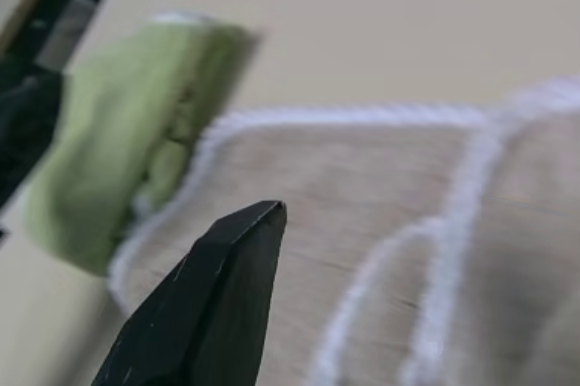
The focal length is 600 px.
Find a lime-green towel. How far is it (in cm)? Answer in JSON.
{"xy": [138, 104], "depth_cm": 31.6}
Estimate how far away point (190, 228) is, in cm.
27.7
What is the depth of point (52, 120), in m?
0.231
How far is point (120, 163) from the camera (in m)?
0.309
